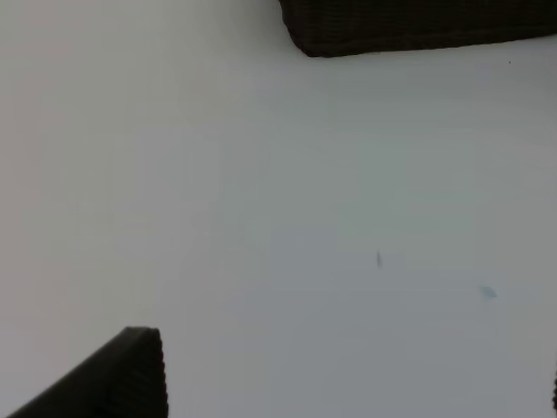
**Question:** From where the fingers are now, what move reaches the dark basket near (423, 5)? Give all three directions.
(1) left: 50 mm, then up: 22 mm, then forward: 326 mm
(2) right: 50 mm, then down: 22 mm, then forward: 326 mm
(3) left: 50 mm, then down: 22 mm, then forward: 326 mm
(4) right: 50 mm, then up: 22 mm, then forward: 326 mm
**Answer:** (4) right: 50 mm, then up: 22 mm, then forward: 326 mm

